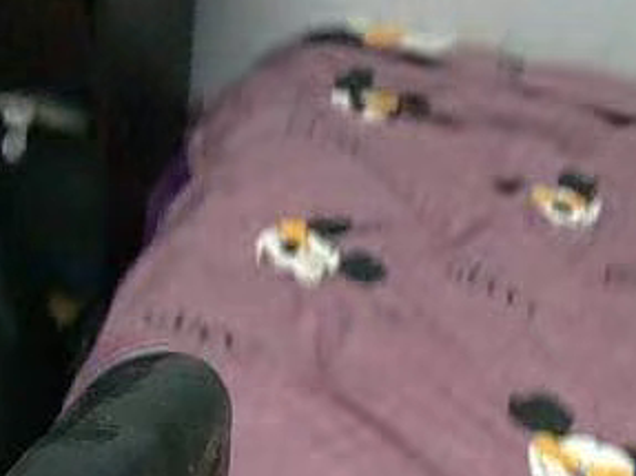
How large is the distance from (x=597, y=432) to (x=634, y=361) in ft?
0.392

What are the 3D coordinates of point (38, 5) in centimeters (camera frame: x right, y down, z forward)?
(-28.0, -23.3, 101.7)

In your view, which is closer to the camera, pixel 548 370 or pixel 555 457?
pixel 555 457

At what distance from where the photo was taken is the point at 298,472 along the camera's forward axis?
587 mm

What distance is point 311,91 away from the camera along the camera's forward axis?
1.171 metres

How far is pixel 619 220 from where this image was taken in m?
0.993

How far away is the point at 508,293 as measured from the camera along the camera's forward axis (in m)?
0.830

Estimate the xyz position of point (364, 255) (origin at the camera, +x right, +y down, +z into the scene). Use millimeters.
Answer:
(44, 18, 862)

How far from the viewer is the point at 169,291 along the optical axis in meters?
0.782

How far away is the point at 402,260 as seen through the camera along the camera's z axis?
0.861 metres

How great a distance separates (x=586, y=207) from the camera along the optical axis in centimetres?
101.4

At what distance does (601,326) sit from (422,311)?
16.9 centimetres

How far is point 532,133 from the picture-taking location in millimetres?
1165

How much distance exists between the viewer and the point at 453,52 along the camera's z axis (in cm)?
128.6

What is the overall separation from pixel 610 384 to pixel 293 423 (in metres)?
0.273

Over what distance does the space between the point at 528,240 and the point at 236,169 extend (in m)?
0.314

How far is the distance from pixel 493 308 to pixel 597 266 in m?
0.161

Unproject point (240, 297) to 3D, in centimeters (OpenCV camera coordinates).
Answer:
(-6.4, 5.2, 77.9)

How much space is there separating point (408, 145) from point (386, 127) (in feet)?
0.158
